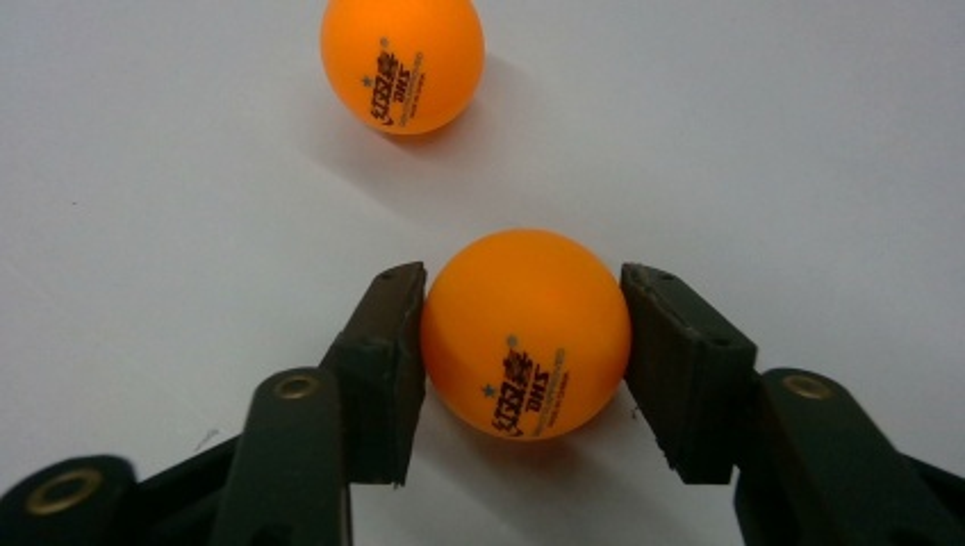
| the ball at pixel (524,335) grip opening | 3.3 cm |
